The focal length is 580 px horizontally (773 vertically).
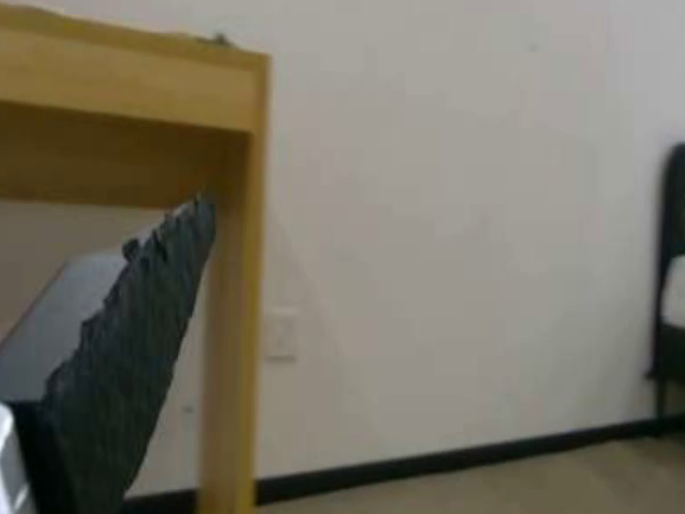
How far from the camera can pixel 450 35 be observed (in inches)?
65.31

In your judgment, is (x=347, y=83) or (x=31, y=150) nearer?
(x=31, y=150)

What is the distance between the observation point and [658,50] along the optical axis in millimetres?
1952

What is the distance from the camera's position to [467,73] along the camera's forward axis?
1.689m

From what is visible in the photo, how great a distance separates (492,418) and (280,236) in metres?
0.830

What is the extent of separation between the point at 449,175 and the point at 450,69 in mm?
235

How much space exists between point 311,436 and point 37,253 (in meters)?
0.752

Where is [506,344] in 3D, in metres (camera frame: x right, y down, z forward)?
(0.534, 0.213, 1.831)

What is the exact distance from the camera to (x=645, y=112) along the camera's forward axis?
1.954m

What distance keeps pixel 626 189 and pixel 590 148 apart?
0.207m

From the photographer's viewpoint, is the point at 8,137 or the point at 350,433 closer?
the point at 8,137

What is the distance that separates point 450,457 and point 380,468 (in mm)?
240

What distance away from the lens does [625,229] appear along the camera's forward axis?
6.463 ft

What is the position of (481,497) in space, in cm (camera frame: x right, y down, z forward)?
(40.9, 52.4, 166.9)

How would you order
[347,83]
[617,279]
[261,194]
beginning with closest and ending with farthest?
[261,194]
[347,83]
[617,279]

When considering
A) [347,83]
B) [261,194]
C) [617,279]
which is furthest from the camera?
[617,279]

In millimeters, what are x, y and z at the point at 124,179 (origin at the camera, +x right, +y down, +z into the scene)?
(-463, -127, 1301)

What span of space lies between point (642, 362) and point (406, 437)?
39.33 inches

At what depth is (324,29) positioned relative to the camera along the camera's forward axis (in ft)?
5.032

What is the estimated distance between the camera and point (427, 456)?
177.0 centimetres

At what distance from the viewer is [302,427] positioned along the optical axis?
1.624 meters

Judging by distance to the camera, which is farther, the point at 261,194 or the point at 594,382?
the point at 594,382

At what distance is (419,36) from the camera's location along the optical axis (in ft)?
5.328
